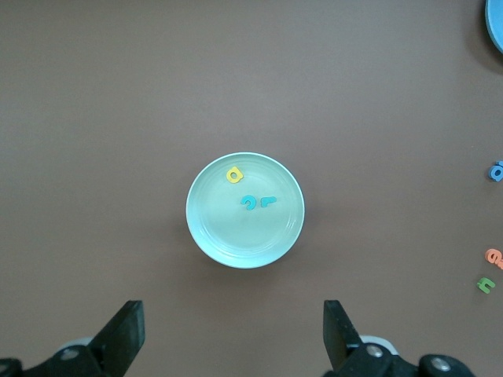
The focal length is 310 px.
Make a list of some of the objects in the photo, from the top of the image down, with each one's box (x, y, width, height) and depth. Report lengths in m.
1. blue plate: [186, 152, 118, 117], 0.528 m
2. yellow letter: [226, 167, 18, 17], 0.516 m

